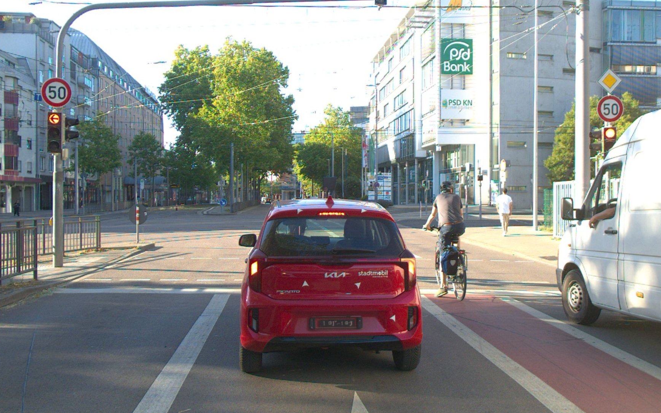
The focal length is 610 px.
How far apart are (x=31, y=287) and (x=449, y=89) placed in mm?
61009

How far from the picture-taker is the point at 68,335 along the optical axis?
6837 millimetres

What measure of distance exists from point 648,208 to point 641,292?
86cm

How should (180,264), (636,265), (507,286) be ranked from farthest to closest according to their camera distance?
(180,264) > (507,286) > (636,265)

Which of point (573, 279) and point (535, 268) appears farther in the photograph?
point (535, 268)

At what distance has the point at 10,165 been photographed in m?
68.0

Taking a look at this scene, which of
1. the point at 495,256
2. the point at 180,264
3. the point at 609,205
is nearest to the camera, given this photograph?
the point at 609,205

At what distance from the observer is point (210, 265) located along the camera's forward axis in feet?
45.2

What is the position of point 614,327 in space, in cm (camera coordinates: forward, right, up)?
(762, 355, -143)

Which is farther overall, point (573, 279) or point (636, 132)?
point (573, 279)

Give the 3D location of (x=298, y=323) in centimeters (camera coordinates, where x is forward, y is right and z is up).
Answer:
(506, -26, -92)

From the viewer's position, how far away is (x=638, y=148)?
22.0 feet

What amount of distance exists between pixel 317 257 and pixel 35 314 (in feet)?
15.9

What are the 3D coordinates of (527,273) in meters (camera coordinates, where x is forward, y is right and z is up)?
(12.87, 4.15, -1.35)

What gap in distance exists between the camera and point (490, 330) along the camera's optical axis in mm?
7223

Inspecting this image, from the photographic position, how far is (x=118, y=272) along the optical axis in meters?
12.4

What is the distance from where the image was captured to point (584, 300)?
307 inches

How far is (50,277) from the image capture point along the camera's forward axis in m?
11.5

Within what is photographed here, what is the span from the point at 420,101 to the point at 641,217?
231 ft

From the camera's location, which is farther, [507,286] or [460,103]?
[460,103]

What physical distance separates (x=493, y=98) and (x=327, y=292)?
62.6 m

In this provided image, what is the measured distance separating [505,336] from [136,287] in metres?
6.21

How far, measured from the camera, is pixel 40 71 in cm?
7826
